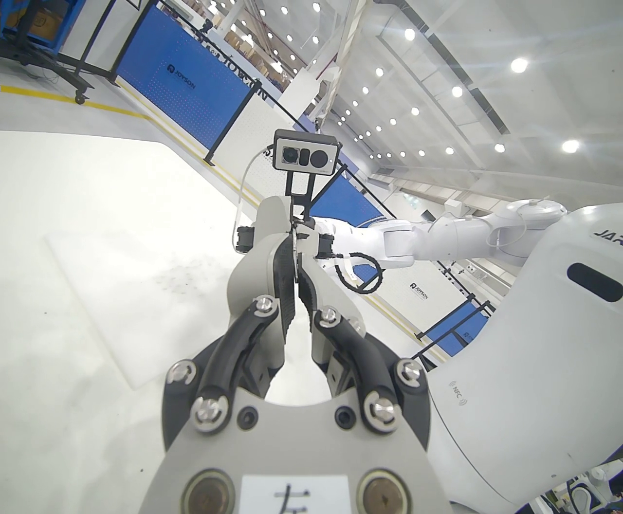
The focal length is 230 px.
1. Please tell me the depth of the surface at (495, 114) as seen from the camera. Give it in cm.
386.2 cm
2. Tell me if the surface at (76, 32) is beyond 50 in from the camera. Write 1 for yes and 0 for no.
1
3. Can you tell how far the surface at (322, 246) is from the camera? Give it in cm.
20.7 cm
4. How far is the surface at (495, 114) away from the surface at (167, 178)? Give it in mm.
5525 mm
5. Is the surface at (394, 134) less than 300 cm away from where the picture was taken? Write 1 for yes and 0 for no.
0
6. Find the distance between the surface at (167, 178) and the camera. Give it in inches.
21.1 in
